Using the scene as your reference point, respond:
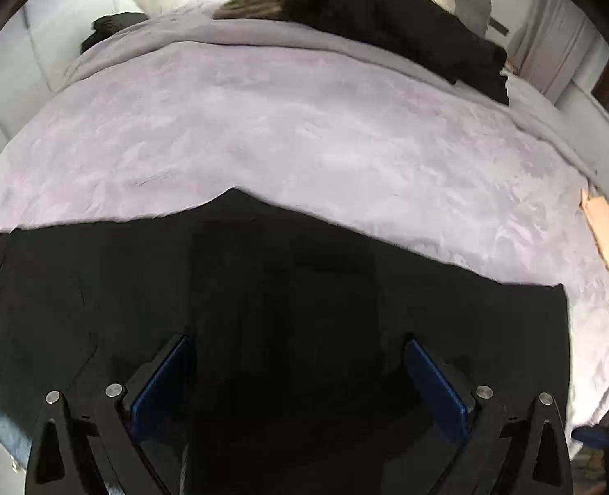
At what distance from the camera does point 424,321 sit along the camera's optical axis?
5.53 inches

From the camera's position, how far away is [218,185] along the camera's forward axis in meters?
0.166

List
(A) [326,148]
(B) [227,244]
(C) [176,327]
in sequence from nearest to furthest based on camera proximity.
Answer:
(C) [176,327]
(B) [227,244]
(A) [326,148]

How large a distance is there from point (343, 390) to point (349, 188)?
13.2cm

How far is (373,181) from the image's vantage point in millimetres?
183

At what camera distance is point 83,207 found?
14.8cm

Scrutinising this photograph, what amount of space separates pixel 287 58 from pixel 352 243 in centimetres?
29.1

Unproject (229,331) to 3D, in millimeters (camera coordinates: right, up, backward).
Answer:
(-38, -43, -121)

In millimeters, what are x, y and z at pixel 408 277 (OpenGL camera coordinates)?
(67, -19, -153)

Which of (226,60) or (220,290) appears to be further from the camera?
(226,60)

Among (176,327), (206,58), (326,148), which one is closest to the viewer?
(176,327)

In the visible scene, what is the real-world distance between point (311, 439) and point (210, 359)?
6.9cm

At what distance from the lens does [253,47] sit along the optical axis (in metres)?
0.293

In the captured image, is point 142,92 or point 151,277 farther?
point 142,92

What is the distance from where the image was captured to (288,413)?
109 millimetres

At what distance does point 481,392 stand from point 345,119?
0.761ft

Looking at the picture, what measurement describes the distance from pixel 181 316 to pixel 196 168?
0.110m

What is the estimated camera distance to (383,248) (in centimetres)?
15.8

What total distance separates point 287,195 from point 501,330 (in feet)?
0.622

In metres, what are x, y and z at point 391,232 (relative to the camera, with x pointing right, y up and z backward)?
(0.059, 0.011, -0.164)

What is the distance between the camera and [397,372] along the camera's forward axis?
120 millimetres

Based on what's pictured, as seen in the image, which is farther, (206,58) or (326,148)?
(206,58)

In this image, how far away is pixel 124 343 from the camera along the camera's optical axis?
0.357 feet
